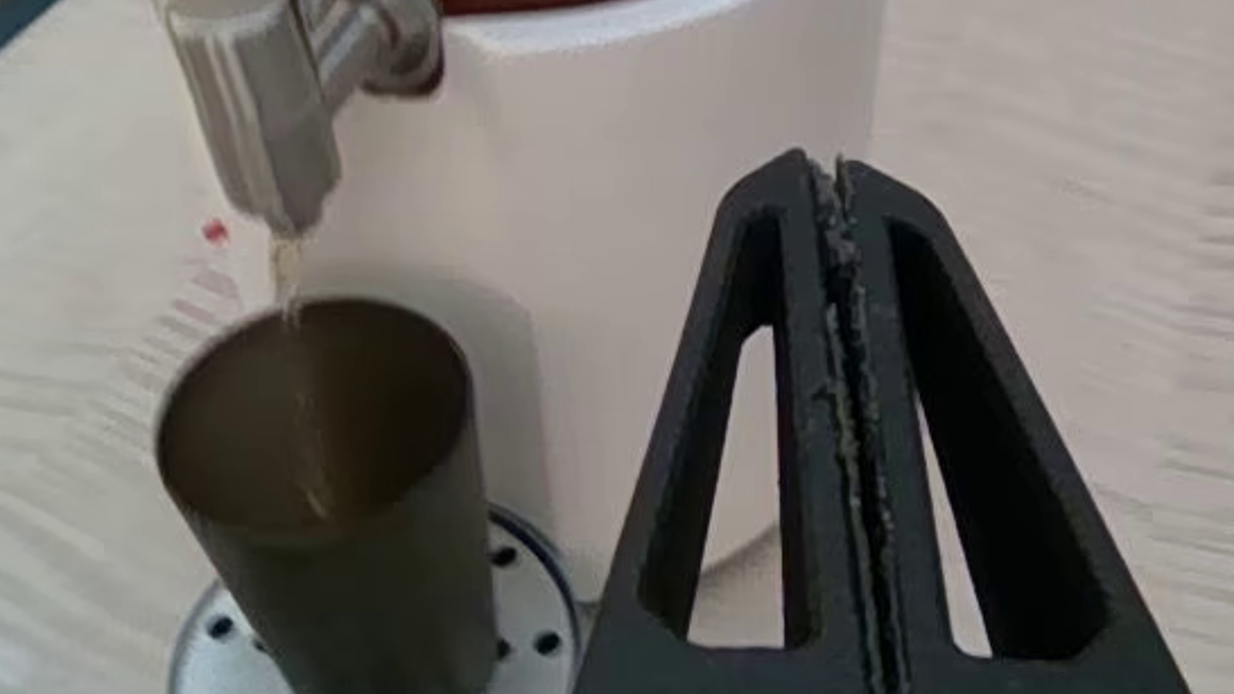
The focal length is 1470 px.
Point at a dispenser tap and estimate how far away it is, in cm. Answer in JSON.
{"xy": [285, 44], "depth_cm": 29.1}
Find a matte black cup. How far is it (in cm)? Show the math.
Pixel: (315, 417)
Edge pixels: (251, 320), (480, 691)
Span in the image = sqrt((480 - 251)^2 + (691 - 320)^2) = 436 px
Real span: about 12.2 cm
Distance = focal length * real span / span in the image = 1470 * 12.2 / 436 = 41.1 cm
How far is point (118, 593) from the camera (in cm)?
50.3
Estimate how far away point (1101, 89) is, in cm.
69.9
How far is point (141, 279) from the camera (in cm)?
61.6
